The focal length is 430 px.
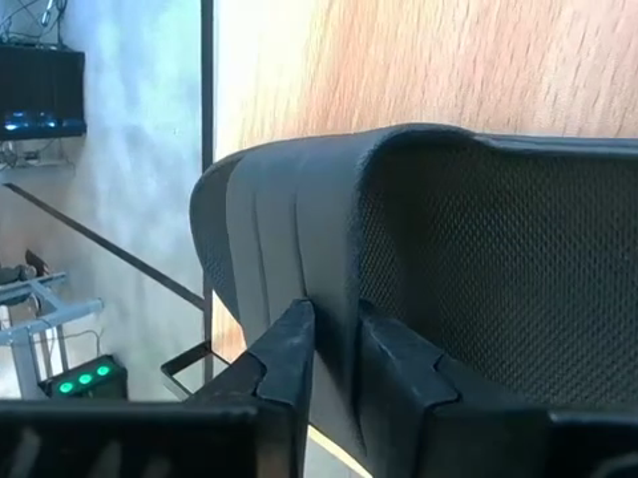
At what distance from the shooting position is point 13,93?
1973mm

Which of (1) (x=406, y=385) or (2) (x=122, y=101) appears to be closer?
(1) (x=406, y=385)

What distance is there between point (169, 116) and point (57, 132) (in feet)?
2.721

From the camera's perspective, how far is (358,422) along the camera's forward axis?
9.4 centimetres

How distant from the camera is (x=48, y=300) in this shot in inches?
103.56

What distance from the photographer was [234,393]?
6.0 centimetres

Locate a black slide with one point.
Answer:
[464,227]

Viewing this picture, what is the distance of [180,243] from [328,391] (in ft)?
6.541

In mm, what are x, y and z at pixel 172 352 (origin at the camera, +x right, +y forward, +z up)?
(-783, 2233, -604)

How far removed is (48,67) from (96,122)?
331 millimetres

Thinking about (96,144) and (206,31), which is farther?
(96,144)

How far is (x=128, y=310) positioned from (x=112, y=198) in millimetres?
657

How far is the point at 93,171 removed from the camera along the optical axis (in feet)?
7.760

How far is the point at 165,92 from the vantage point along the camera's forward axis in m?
1.813

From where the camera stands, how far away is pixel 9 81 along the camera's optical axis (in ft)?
6.373

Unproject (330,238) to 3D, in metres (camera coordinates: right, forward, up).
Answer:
(0.002, 0.096, 0.000)

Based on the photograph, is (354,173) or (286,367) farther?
(354,173)

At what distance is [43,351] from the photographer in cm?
256.1
